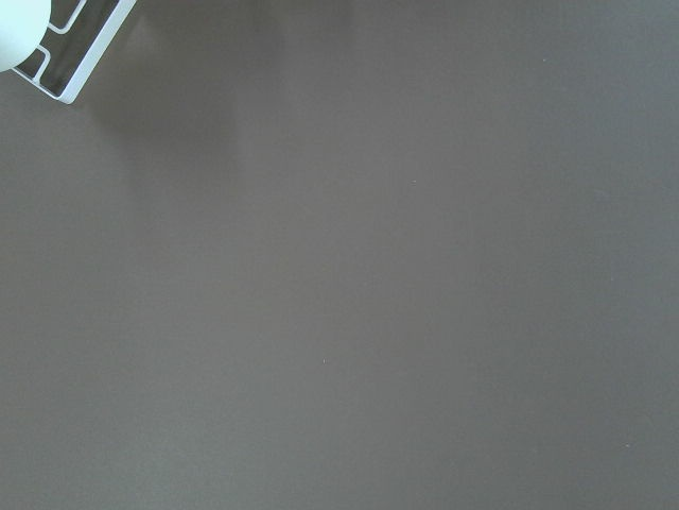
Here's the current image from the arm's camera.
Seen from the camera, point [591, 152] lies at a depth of 0.346 m.
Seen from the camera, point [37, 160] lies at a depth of 0.376 m.
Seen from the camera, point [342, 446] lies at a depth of 0.366 m.
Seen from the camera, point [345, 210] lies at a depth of 0.360 m.
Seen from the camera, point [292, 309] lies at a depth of 0.366 m.
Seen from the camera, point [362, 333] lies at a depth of 0.362 m.
